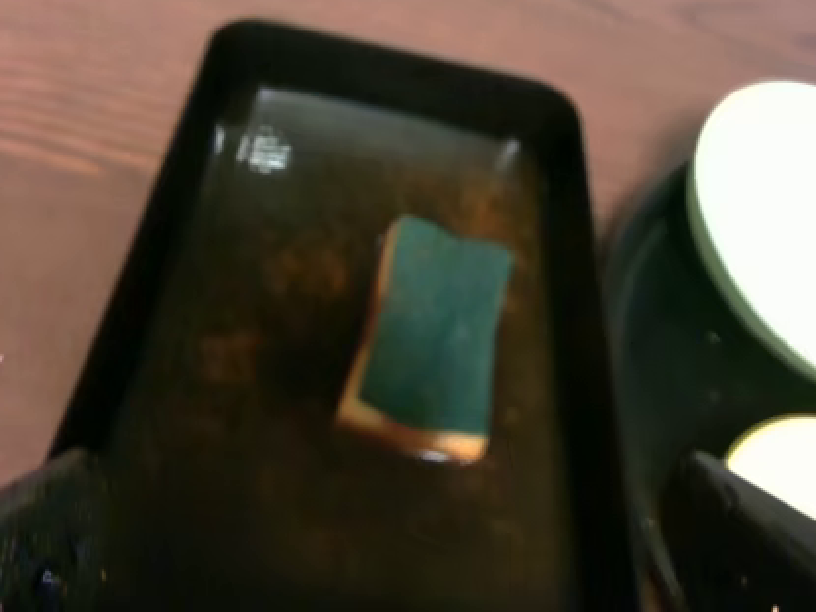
the sponge separation from fingertips: 5 in
